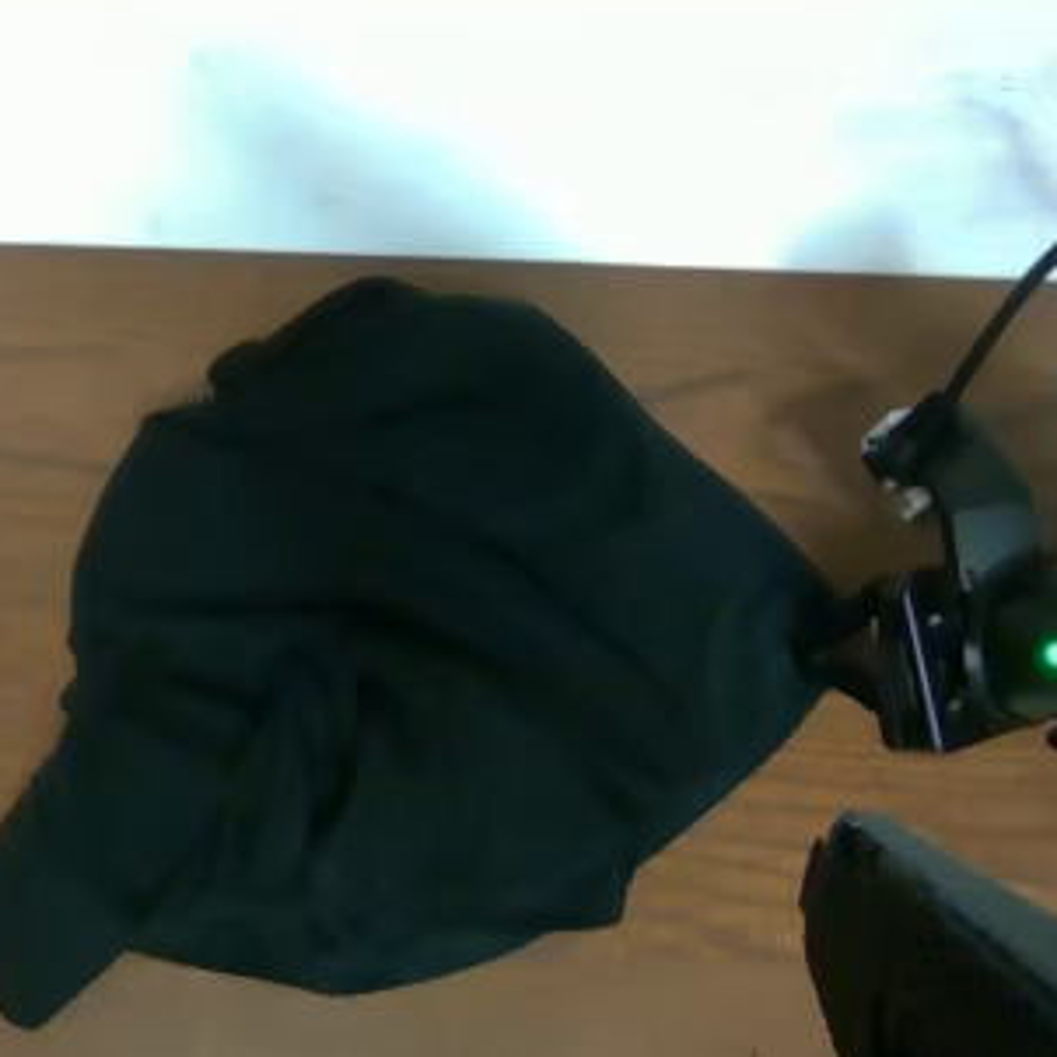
The black fabric: how wide? A rough figure will do.
About 36cm.

